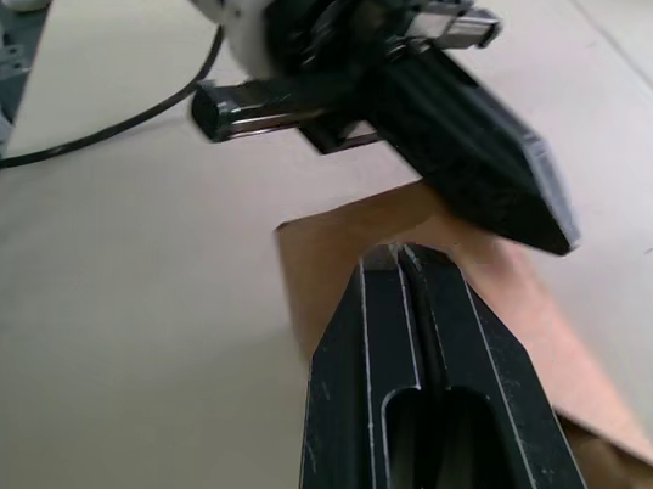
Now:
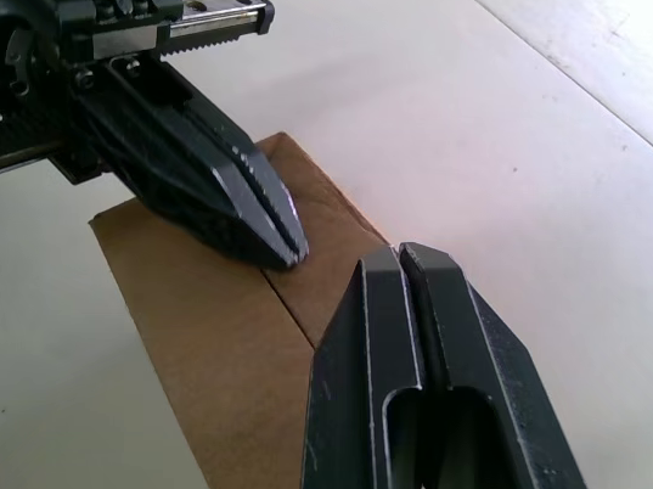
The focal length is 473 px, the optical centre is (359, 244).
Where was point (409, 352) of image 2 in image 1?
on the gripper
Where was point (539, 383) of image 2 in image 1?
on the gripper
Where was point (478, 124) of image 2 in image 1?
[615, 197]
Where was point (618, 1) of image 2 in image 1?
out of view
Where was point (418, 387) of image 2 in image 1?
on the gripper
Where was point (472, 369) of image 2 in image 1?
on the gripper
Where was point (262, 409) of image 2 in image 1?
hidden
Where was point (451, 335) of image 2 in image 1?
on the gripper
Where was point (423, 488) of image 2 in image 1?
on the gripper
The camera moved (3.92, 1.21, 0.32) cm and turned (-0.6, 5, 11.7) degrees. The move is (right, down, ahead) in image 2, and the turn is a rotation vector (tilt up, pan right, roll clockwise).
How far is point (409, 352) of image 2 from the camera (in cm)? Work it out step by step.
Same point in image 1: it moves with the camera, so can't triangulate
Estimated depth: about 6.4 cm
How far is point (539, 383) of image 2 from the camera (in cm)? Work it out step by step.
Same point in image 1: it moves with the camera, so can't triangulate
Estimated depth: about 6.4 cm
